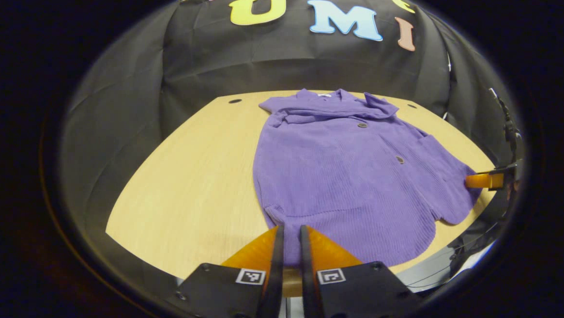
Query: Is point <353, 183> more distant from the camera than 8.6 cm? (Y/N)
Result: Y
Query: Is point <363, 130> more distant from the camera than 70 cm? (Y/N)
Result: N
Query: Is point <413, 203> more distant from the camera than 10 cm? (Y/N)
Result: Y
